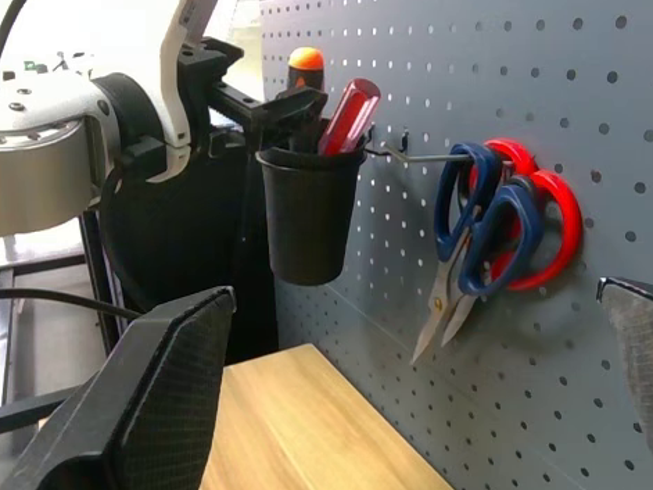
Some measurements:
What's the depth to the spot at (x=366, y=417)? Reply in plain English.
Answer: The distance between the lens and the spot at (x=366, y=417) is 51.4 cm.
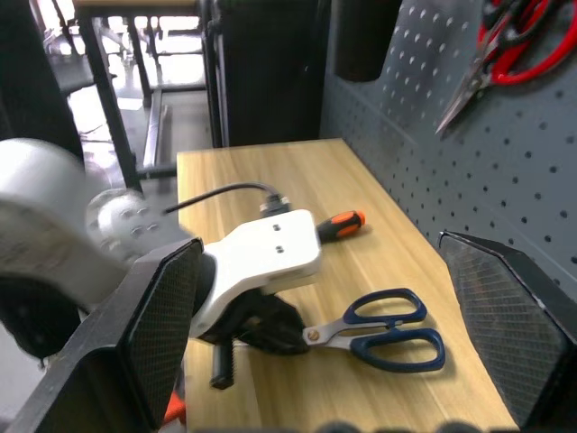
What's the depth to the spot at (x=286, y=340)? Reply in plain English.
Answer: The distance between the lens and the spot at (x=286, y=340) is 27.8 cm.
